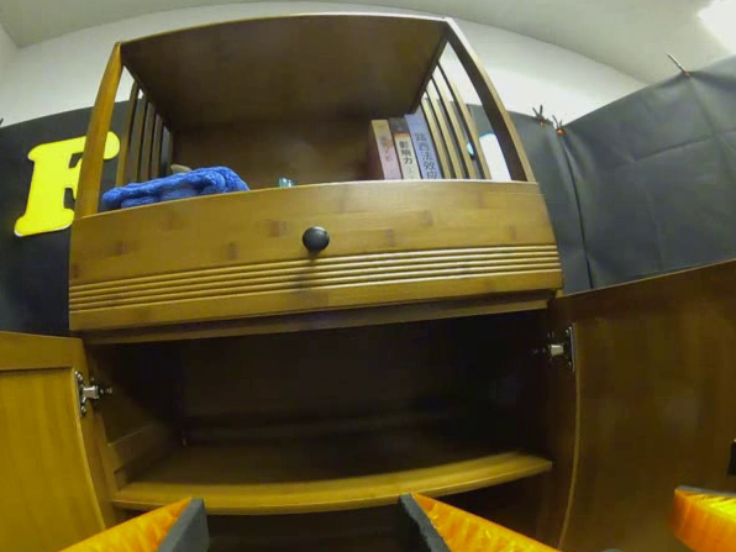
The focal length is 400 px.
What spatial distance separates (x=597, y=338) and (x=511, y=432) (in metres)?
0.258

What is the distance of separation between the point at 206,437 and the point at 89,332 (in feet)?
1.397

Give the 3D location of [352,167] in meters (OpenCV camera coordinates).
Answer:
(-0.028, -0.282, 0.873)

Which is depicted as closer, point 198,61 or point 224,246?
point 224,246

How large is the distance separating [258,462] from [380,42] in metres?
0.847

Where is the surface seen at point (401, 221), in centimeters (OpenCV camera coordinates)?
(3.7, -6.5, 41.2)

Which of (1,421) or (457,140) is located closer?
(1,421)

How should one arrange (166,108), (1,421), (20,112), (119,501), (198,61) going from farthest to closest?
(20,112), (166,108), (198,61), (119,501), (1,421)

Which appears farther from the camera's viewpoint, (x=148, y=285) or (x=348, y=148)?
(x=348, y=148)

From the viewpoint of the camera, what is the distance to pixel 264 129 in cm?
86.9

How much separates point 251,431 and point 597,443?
1.970ft

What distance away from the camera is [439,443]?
0.546 meters

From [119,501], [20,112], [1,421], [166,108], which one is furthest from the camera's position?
[20,112]

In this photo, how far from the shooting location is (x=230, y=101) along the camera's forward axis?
0.752m

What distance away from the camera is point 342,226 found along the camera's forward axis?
0.403 metres

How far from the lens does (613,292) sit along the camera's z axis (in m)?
0.308

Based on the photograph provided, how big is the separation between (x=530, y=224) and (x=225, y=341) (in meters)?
0.589

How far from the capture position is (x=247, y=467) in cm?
48.7

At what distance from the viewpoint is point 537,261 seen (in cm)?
41.1

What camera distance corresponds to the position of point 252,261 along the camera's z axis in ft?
1.252

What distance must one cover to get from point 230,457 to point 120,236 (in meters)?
0.427

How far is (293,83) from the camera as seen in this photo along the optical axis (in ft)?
2.375

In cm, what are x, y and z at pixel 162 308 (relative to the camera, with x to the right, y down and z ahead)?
(-20.4, 3.3, 35.5)
